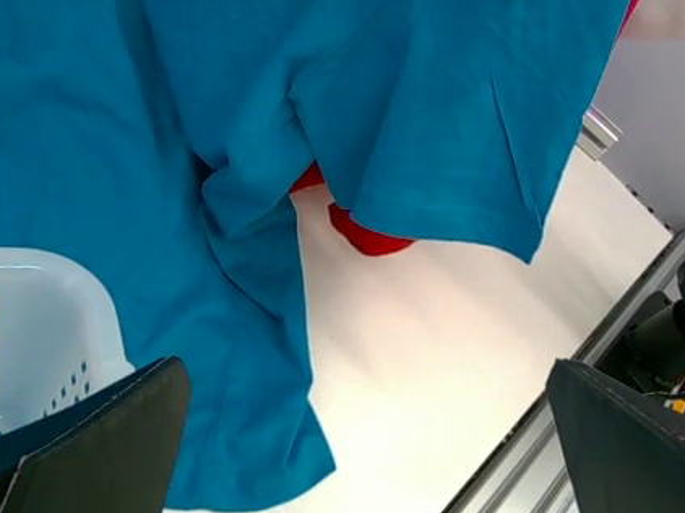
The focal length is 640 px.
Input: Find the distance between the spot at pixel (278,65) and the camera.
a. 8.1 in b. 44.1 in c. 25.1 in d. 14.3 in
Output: d.
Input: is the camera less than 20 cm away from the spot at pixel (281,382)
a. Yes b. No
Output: b.
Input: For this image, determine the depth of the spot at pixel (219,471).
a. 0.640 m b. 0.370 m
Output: b.
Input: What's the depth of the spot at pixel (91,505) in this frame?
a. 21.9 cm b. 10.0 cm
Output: b.
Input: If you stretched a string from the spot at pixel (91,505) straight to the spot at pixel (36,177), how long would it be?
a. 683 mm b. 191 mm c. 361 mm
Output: c.
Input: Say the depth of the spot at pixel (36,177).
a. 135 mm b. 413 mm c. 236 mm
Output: b.
